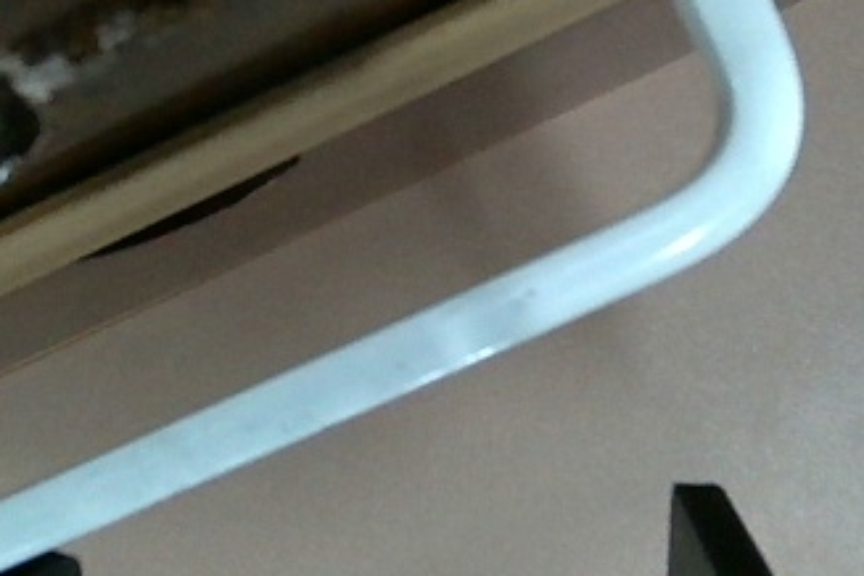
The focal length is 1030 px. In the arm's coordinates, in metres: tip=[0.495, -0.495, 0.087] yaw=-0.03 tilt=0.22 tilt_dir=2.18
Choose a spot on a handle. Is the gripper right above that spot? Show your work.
Handle: at (727, 9)
Going straight down, the gripper lands at: (446, 429)
Offset right in the image ≈ 0.051 m
Offset up in the image ≈ 0.071 m
Image right, in the arm's axes = (cos(yaw), sin(yaw)) = (cos(-0.03), sin(-0.03)) = (1.000, -0.030)
Image up, in the arm's axes = (-sin(yaw), cos(yaw)) = (0.030, 1.000)
Move = offset right × image right + offset up × image up = 0.051 × (1.000, -0.030) + 0.071 × (0.030, 1.000) = (0.053, 0.069) m
Target = tip + move = (0.495, -0.495) + (0.053, 0.069) = (0.548, -0.426) m
Distance to move = √(0.053² + 0.069²) = 0.087 m
Lined up (within 0.02 m)? 0.087 ≥ 0.02, so no
